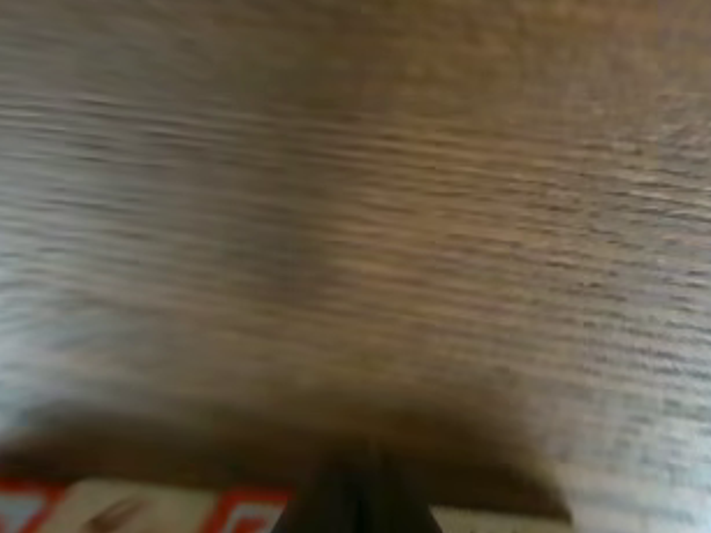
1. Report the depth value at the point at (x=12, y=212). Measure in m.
0.126 metres.
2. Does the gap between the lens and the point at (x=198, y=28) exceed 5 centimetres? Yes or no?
Yes.
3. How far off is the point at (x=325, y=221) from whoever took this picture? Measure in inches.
4.5 inches.
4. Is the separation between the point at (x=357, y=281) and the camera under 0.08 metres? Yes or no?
No.
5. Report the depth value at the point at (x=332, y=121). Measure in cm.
10.8 centimetres.
